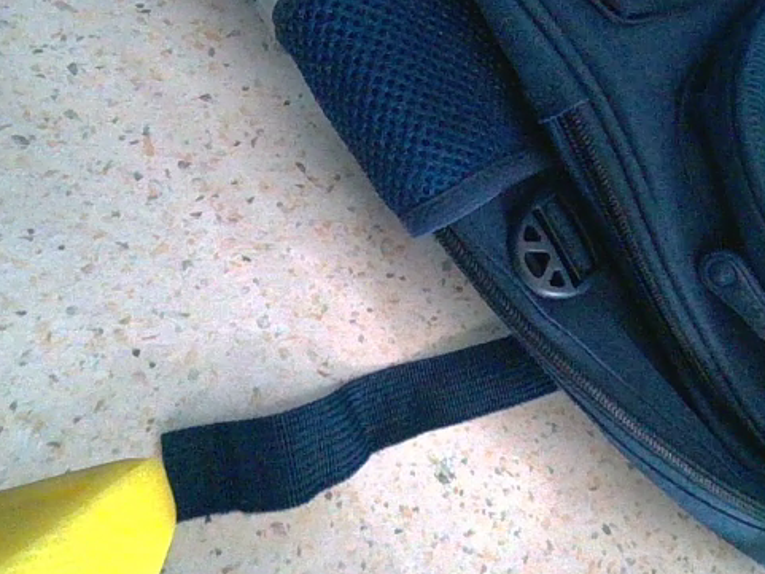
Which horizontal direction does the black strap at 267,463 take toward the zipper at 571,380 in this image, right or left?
Right.
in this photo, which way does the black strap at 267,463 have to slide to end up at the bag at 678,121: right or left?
Right.
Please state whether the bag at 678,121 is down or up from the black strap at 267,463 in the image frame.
Up.
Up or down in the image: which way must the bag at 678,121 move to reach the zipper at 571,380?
Down.
